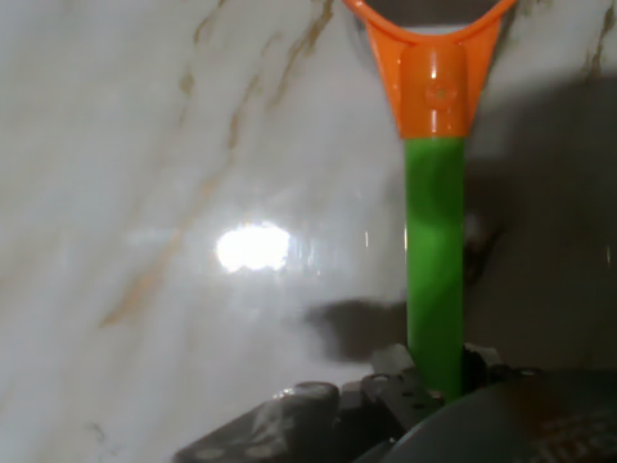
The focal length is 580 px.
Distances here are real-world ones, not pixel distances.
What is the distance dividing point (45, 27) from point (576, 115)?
0.28 meters

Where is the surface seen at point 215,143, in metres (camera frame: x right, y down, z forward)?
(-0.048, -0.046, 0.305)

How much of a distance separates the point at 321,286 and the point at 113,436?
133 millimetres

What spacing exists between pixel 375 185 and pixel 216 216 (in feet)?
0.28

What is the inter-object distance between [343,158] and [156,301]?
4.82 inches

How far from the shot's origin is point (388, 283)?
0.30 m

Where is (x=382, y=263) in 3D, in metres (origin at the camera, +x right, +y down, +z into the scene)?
(0.039, 0.016, 0.301)

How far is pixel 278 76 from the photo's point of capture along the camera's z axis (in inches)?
11.95

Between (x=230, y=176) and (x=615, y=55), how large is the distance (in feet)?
0.68

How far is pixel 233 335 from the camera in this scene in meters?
0.30

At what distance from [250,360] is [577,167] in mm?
197

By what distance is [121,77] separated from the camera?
1.007ft

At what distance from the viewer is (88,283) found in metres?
0.31

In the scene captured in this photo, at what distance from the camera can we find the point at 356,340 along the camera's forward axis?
302mm

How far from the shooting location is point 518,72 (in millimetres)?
298

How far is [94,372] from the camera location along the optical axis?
307mm

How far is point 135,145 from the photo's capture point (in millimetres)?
307

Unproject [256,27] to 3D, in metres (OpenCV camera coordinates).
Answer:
(-0.027, -0.105, 0.304)
